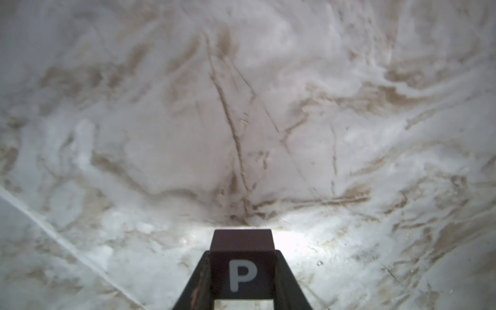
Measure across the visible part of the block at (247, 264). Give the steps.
Physical span ~ 3.0 cm
Endpoints: (210, 264), (274, 264)
Apparent span = 274 - 210 = 64 px
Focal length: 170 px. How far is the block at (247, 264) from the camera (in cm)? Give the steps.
Distance from the camera = focal length * physical span / apparent span = 170 * 3.0 / 64 = 8.0 cm
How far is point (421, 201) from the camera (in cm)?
11.7
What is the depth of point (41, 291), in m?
0.12
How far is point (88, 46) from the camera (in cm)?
9.9
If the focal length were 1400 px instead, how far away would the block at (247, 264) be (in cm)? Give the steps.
Distance from the camera = focal length * physical span / apparent span = 1400 * 3.0 / 64 = 65.6 cm
